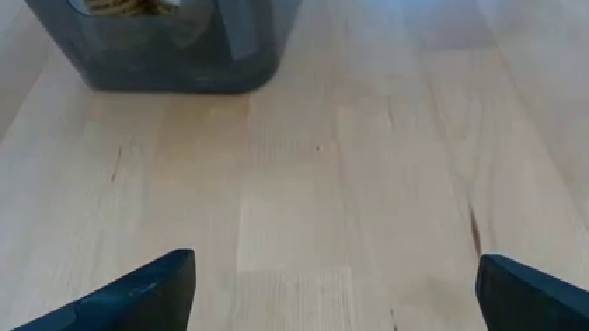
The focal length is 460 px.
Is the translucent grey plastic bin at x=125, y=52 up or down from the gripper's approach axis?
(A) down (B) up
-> B
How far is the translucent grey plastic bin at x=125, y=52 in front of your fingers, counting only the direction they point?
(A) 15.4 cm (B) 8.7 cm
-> A
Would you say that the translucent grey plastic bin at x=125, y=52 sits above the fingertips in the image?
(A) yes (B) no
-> A
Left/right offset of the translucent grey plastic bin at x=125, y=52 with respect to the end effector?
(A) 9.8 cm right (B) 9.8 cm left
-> B
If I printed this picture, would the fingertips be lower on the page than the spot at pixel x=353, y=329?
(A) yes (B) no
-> B
